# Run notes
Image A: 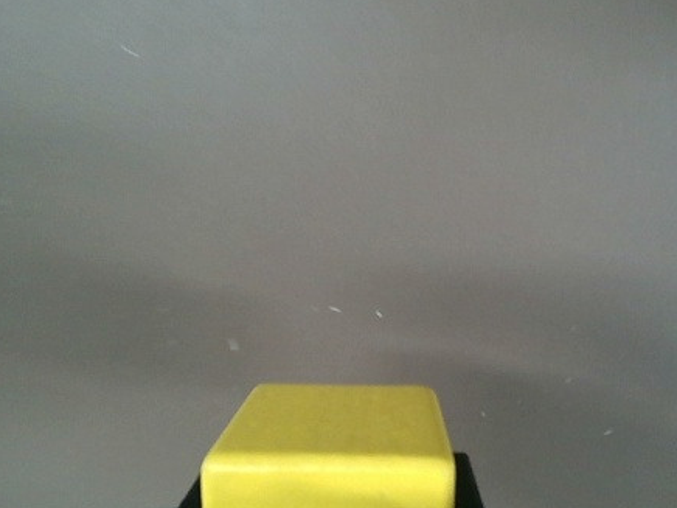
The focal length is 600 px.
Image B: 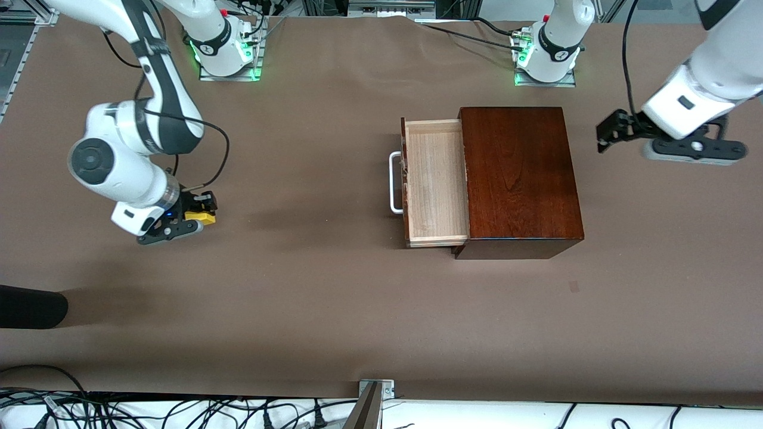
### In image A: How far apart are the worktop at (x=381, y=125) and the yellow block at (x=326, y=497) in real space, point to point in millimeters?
190 millimetres.

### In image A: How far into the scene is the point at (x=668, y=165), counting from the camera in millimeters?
263 millimetres.

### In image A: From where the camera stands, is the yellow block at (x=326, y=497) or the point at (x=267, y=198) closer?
The yellow block at (x=326, y=497).

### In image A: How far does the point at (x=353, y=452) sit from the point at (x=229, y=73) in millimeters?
204 millimetres.

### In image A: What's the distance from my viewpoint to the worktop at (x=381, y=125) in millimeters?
272 millimetres.

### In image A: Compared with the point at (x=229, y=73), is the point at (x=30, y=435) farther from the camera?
Yes.

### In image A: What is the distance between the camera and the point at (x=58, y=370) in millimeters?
311 millimetres.

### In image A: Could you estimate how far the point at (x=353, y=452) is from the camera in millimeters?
118 millimetres.

